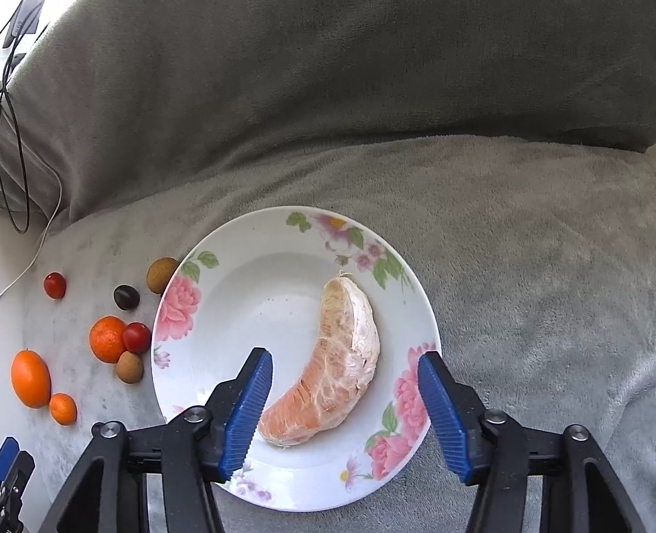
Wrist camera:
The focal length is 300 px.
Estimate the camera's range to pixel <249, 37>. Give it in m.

0.136

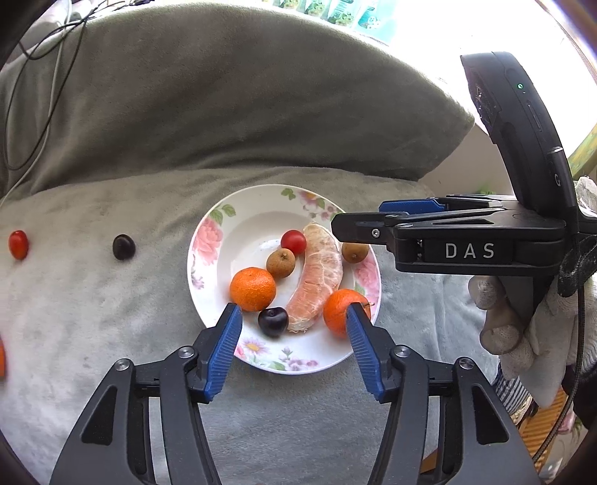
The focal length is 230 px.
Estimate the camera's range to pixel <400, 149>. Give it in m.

0.322

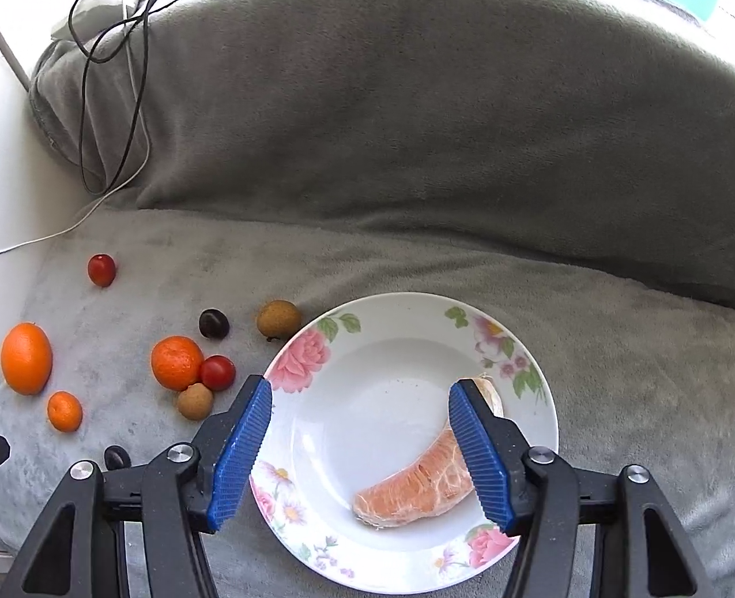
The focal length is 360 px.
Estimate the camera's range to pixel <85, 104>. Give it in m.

0.223

